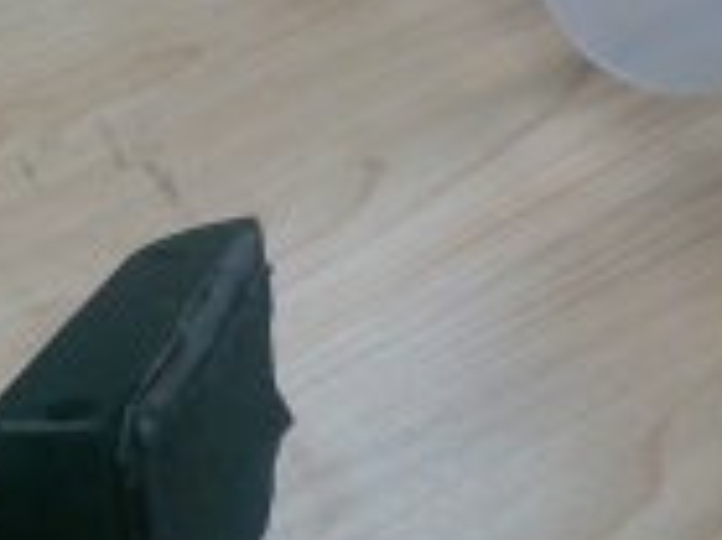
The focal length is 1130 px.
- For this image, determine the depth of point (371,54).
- Roughly 12.1 in
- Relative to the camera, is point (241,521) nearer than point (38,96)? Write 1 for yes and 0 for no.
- 1
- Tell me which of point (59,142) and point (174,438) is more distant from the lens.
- Point (59,142)
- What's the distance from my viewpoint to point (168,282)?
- Roughly 3.8 in
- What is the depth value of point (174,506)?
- Roughly 3.2 in
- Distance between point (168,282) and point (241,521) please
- Roughly 0.8 in
